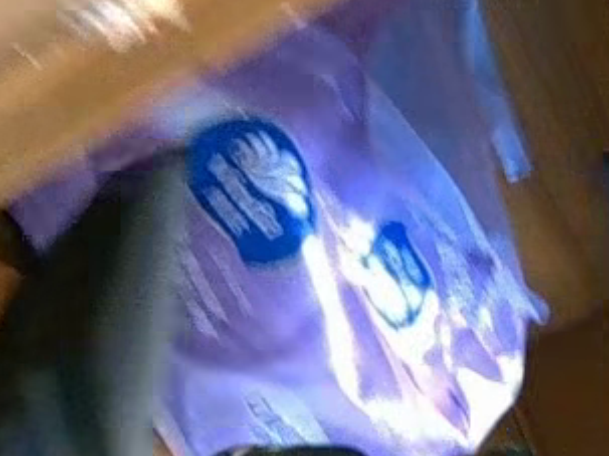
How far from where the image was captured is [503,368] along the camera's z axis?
0.18 m

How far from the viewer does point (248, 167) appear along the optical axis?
13.1 centimetres

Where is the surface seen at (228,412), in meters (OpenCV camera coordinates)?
(-0.013, 0.031, 0.141)

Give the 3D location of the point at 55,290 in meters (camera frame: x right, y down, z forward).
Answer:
(-0.026, 0.006, 0.085)

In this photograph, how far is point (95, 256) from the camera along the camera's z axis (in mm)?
89

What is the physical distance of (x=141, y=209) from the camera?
3.87 inches

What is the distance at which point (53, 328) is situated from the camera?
8.1 centimetres

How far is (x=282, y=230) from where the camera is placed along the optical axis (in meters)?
0.13

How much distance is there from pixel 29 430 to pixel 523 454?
0.146 feet

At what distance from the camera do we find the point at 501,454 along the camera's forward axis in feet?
0.22

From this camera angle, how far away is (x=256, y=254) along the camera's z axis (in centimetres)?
13.5

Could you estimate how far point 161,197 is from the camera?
0.10 m

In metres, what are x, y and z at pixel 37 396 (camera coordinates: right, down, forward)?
(-0.025, 0.016, 0.077)
